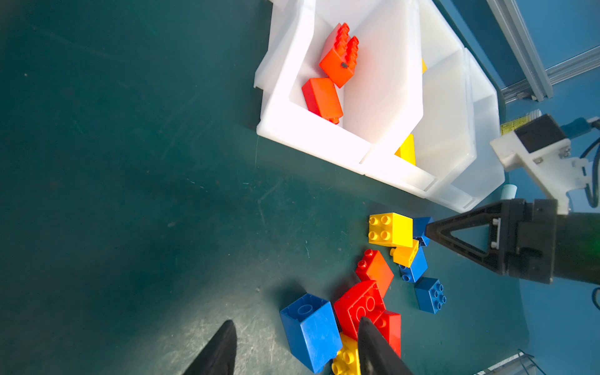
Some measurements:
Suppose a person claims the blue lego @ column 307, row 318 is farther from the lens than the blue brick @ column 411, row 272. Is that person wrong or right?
wrong

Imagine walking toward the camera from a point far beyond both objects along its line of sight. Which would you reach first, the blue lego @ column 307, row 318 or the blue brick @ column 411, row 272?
the blue brick

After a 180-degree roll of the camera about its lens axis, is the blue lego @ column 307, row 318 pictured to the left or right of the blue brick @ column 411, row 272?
right

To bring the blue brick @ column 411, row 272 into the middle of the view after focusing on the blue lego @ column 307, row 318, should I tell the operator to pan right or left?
right

